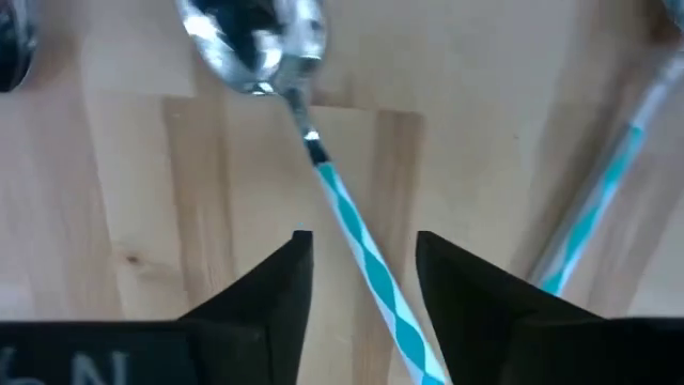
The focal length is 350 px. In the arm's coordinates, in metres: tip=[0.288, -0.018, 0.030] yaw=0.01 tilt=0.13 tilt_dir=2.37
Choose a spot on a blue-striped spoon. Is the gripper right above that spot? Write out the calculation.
Blue-striped spoon: at (347, 218)
Where the gripper would land: (373, 212)
Error right in the image ≈ -0.010 m
Error up in the image ≈ 0.001 m
Image right, in the arm's axes = (cos(yaw), sin(yaw)) = (cos(0.01), sin(0.01)) = (1.000, 0.010)
Image up, in the arm's axes = (-sin(yaw), cos(yaw)) = (-0.010, 1.000)
Move = error right × image right + error up × image up = -0.010 × (1.000, 0.010) + 0.001 × (-0.010, 1.000) = (-0.010, 0.001) m
New position = tip + move = (0.288, -0.018) + (-0.010, 0.001) = (0.278, -0.017) m
Length of the move = √((-0.010)² + 0.001²) = 0.010 m
Lined up (within 0.02 m)? 0.010 < 0.02, so yes
